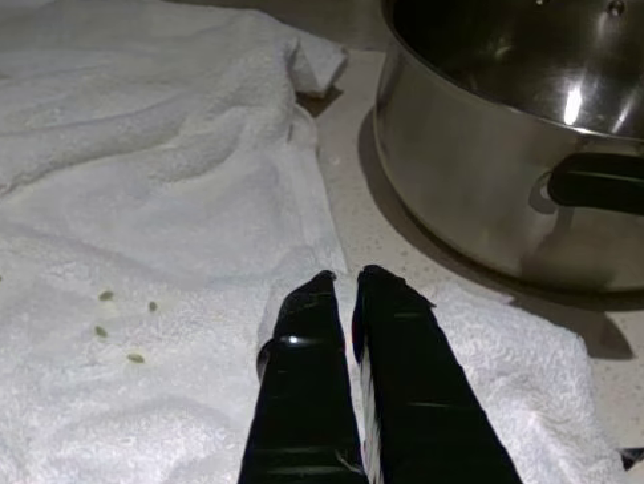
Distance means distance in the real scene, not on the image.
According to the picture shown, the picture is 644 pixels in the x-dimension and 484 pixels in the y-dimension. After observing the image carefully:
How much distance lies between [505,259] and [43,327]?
0.248m

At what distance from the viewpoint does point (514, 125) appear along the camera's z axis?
0.423 metres

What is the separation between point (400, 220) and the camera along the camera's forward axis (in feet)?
1.741

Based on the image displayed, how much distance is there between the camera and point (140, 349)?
1.363ft

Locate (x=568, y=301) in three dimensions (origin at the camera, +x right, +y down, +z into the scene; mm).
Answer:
(138, 35, 488)

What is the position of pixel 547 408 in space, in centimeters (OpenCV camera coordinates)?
(8.7, 6.5, 33.1)

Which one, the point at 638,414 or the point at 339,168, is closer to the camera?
the point at 638,414

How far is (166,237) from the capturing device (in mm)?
487

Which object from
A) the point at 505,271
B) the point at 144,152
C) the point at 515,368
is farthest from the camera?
the point at 144,152

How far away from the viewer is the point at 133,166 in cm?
53.3

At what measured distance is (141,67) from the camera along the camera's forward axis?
0.597 m

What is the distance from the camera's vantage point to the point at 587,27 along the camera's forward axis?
604 mm

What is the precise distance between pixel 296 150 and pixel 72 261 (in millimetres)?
175

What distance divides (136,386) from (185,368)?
2.5cm

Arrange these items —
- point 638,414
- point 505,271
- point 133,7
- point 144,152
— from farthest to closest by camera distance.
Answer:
point 133,7
point 144,152
point 505,271
point 638,414

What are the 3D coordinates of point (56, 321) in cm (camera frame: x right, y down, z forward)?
(-13.5, 4.0, 42.4)

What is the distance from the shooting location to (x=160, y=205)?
509 millimetres

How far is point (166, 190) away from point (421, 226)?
156 mm

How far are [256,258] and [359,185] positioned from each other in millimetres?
109

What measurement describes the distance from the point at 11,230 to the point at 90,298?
7.2 cm

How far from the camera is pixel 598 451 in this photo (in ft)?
1.099

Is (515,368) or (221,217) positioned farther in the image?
(221,217)
